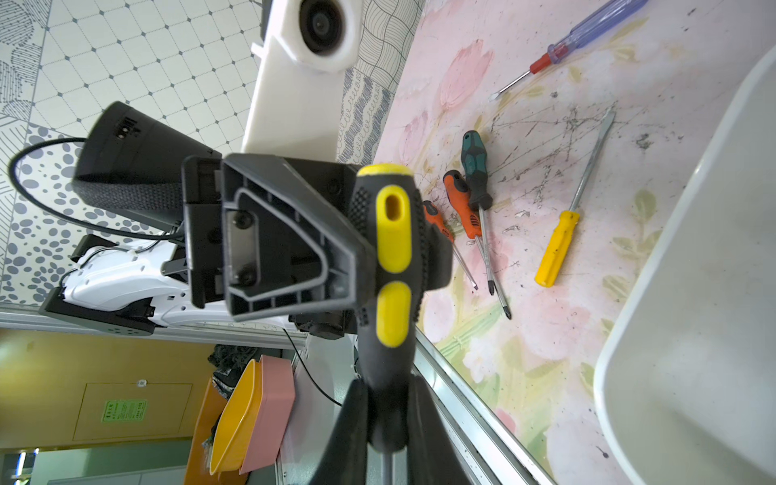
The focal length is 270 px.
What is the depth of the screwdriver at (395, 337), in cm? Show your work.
Real size: about 8.1 cm
Endpoints: (383, 164), (404, 446)
Apparent size = sqrt((404 - 383)^2 + (446 - 164)^2) = 283 px
Distance = focal length * real size / apparent size = 270 * 8.1 / 283 = 7.7 cm
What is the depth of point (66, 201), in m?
0.510
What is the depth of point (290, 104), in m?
0.130
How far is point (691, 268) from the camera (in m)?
0.164
